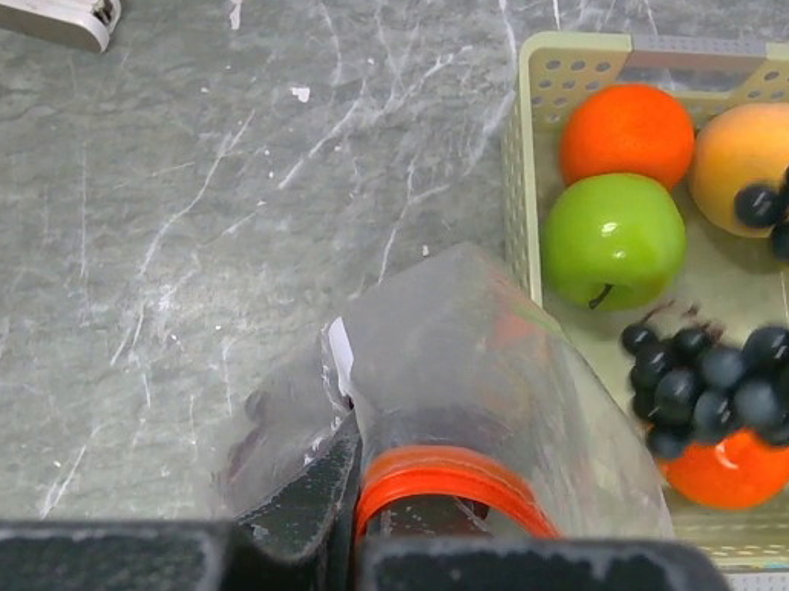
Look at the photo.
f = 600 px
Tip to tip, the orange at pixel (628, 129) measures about 7 cm.
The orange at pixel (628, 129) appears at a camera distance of 34 cm.
